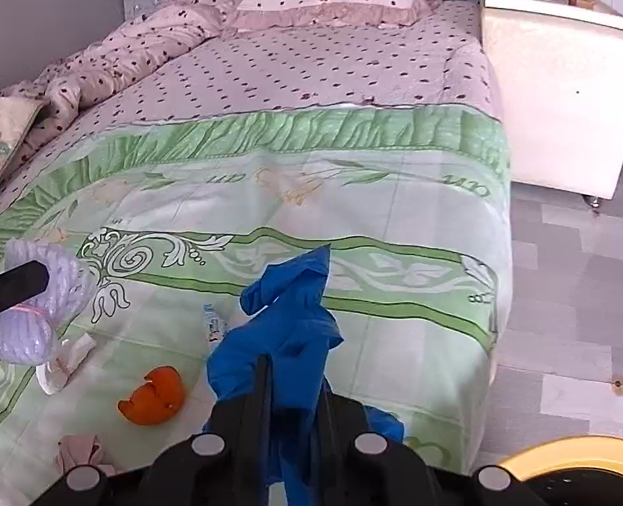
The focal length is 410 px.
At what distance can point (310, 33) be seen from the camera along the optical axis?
1.346 metres

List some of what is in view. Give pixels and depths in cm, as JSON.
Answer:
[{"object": "wrapper", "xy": [214, 321], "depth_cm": 39.2}, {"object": "blue glove", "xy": [285, 335], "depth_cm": 13.2}, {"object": "bed", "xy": [285, 191], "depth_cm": 54.5}]

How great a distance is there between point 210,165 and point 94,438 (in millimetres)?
494

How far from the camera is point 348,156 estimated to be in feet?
1.911

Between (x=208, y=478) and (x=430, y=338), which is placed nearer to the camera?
(x=208, y=478)

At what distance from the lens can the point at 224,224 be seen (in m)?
0.532

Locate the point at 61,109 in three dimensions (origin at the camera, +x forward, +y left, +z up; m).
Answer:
(1.057, 0.794, 0.471)

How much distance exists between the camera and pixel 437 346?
1.079 ft

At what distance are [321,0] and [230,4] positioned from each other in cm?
46.2

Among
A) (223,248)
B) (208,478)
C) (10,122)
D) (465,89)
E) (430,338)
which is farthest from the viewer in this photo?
(10,122)

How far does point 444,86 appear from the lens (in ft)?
2.406

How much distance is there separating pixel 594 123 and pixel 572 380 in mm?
694

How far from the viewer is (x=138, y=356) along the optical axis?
39.2 cm

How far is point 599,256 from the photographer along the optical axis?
3.069ft

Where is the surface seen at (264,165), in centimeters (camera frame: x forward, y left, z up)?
(60.7, 7.1, 13.4)

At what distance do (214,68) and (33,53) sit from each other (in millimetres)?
1301

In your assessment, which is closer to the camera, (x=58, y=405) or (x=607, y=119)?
(x=58, y=405)

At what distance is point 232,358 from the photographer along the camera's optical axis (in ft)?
0.427
